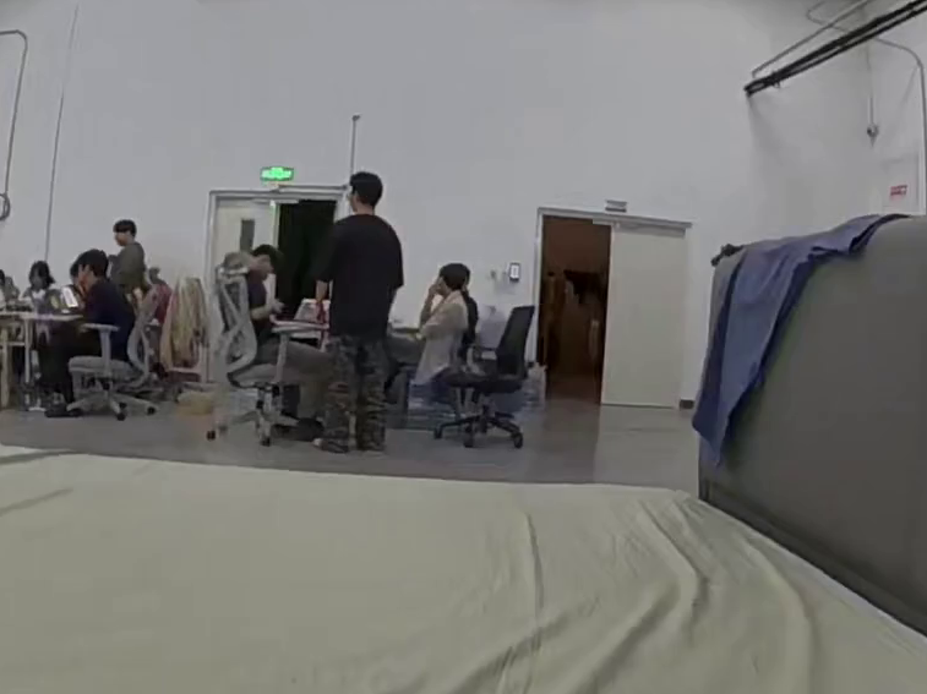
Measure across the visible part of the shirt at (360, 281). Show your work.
True span ≈ 72.3 cm
Endpoints: (360, 213), (360, 335)
Span in the image = 335 - 213 = 122 px
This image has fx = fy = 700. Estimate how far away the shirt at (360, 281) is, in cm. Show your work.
Distance from the camera = focal length × true span / span in the image = 700 × 72.3 / 122 = 414.8 cm
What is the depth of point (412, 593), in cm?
81.8
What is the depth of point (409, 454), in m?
4.311
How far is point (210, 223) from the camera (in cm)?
711.2
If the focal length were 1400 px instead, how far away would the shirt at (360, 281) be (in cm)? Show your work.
Distance from the camera = focal length × true span / span in the image = 1400 × 72.3 / 122 = 829.7 cm
